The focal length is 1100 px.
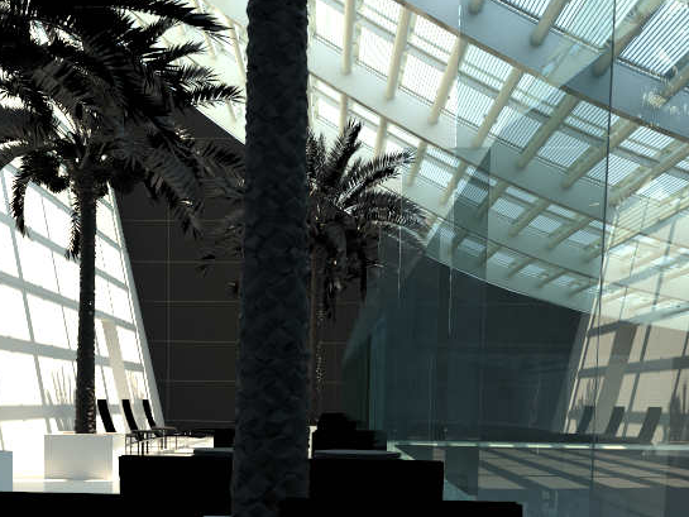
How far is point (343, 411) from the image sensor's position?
29154 mm

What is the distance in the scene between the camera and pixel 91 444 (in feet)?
50.5

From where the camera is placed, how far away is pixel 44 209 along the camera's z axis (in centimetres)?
2439

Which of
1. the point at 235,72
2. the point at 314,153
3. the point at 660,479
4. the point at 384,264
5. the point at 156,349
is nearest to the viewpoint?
the point at 660,479

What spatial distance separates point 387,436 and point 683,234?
21.6 ft

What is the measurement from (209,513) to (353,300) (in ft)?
96.7

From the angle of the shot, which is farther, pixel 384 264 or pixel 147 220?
pixel 147 220

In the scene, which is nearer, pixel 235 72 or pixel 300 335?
pixel 300 335

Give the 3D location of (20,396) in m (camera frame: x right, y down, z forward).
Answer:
(-5.57, 2.28, 18.68)

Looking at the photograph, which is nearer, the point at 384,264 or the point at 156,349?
the point at 384,264

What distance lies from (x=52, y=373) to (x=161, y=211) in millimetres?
14280

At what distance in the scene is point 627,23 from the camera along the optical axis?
3821mm

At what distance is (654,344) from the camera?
322 centimetres

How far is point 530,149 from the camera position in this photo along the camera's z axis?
3949mm

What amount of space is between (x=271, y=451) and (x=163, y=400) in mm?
30872

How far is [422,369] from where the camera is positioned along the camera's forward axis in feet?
21.9

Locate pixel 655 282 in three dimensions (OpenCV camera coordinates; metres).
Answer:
(0.88, 0.08, 3.26)

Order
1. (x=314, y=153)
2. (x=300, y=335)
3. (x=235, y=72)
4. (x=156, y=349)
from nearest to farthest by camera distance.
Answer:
1. (x=300, y=335)
2. (x=314, y=153)
3. (x=235, y=72)
4. (x=156, y=349)

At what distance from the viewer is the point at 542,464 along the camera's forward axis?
382cm

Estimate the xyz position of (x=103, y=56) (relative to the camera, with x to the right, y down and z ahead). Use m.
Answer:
(-2.09, -1.71, 10.05)

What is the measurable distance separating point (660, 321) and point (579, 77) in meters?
1.10

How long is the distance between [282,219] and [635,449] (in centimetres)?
170

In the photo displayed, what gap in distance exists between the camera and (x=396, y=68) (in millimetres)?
20721
